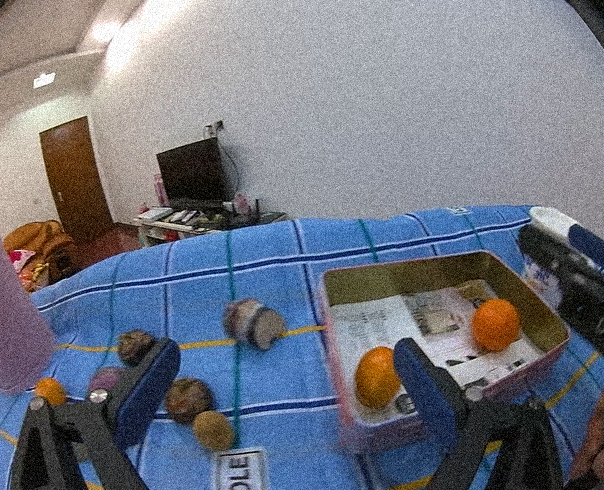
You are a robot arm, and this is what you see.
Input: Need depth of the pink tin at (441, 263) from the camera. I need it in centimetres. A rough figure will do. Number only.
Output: 24
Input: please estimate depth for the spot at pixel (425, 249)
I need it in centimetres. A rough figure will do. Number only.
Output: 28
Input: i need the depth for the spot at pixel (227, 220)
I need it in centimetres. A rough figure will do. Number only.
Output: 147
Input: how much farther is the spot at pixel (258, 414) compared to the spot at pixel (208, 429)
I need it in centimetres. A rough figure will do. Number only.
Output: 3
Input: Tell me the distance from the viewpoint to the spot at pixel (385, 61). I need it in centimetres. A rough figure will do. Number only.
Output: 93
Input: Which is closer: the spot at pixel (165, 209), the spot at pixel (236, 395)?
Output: spot at pixel (236, 395)
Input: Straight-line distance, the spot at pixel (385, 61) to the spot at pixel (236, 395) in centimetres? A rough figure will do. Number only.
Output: 131
